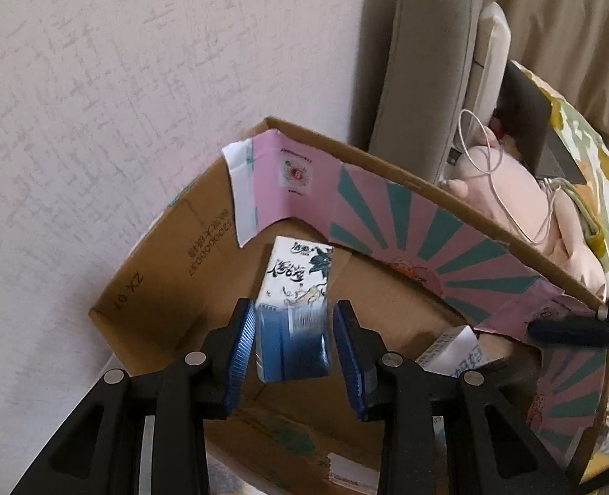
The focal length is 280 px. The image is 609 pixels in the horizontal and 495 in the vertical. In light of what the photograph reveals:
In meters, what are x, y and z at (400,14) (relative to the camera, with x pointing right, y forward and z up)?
(0.135, 0.265, 0.314)

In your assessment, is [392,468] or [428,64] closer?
[392,468]

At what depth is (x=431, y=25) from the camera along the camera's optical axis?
0.251 metres

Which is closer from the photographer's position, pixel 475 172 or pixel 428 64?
pixel 428 64

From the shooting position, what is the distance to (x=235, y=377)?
0.227 feet

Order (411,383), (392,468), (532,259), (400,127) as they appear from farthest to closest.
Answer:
1. (400,127)
2. (532,259)
3. (411,383)
4. (392,468)

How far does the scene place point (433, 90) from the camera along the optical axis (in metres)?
0.331

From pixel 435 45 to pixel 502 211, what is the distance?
45.6 cm

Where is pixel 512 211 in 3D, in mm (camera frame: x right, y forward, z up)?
(515, 547, 83)

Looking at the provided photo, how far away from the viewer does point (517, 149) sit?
0.658 m

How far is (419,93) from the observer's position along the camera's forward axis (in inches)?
13.74

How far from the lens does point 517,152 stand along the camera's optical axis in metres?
0.653

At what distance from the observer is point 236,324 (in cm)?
8.7

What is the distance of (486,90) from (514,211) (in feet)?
1.302

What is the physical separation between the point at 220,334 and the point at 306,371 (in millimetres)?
49

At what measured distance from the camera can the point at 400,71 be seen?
340mm

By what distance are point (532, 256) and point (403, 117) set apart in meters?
0.324

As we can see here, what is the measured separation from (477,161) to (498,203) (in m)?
0.136

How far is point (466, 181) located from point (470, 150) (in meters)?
0.124

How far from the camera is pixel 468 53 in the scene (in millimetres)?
271

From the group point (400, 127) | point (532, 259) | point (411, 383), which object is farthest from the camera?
point (400, 127)

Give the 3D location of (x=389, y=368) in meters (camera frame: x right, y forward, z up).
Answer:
(0.022, 0.066, -0.031)

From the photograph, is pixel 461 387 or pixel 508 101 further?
pixel 508 101
